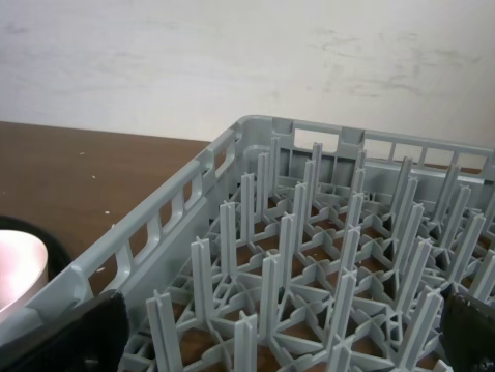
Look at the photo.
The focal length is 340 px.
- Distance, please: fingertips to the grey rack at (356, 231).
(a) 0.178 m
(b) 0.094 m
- a
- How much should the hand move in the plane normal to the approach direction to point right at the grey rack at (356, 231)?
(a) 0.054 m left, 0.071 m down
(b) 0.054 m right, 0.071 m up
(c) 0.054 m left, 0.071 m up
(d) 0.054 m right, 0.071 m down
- d
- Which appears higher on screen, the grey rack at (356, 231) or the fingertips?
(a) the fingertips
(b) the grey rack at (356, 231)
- b
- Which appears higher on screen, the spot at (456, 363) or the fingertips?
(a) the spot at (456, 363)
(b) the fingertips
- b
